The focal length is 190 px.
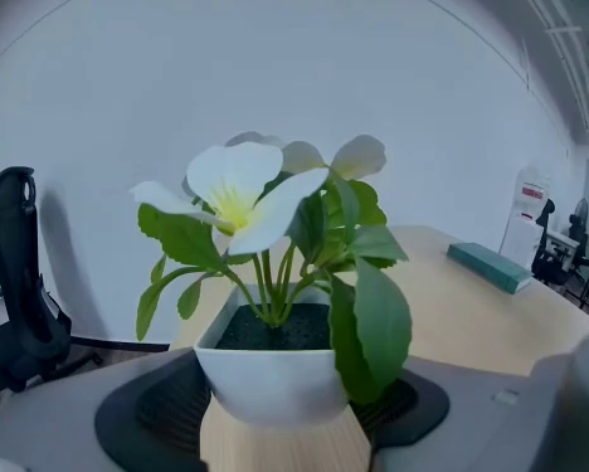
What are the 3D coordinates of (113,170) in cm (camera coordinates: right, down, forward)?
(-69.2, -28.2, 55.0)

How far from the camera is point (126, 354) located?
0.841 m

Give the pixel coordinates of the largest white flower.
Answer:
(235, 186)

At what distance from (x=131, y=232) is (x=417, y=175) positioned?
1.321 m

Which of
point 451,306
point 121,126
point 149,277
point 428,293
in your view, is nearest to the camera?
point 451,306

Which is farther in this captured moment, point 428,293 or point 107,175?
point 107,175

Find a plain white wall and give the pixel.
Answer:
(249,52)

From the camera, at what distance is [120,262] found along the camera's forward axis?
658mm

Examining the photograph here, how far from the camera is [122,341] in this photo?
0.805 metres

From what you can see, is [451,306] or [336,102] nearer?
[451,306]

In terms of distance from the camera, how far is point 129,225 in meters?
0.627

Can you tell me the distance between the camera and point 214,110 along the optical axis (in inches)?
23.40

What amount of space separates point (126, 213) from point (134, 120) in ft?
1.206

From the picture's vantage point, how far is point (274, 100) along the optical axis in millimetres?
632

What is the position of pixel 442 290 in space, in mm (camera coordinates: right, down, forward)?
(323, 108, 352)

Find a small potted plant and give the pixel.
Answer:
(269, 374)

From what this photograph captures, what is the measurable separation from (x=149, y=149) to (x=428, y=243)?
3.568 ft

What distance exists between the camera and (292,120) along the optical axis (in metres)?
0.668

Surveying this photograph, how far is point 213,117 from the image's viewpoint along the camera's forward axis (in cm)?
60.2

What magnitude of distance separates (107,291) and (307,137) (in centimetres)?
119.0
